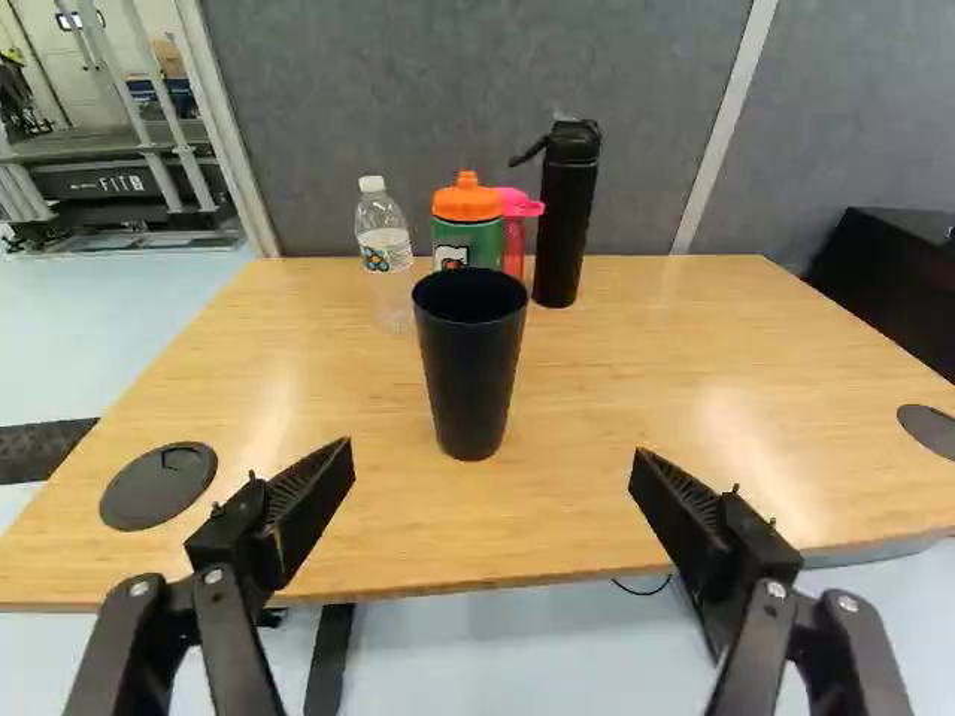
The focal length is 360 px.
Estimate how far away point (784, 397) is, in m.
0.436
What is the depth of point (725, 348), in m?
0.510
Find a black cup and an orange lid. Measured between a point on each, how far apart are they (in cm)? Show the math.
Black cup: at (469, 309), depth ≈ 32.3 cm
Orange lid: at (463, 202), depth ≈ 32.6 cm
Offset in the image plane ≈ 9.9 cm
Depth offset = 32.6 − 32.3 = 0.3 cm
Distance = √(offset in the image plane² + depth offset²) = √(9.9² + 0.3²) = 9.9 cm
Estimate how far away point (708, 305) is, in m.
0.605
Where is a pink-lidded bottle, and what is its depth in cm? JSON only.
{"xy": [518, 208], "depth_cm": 47.4}
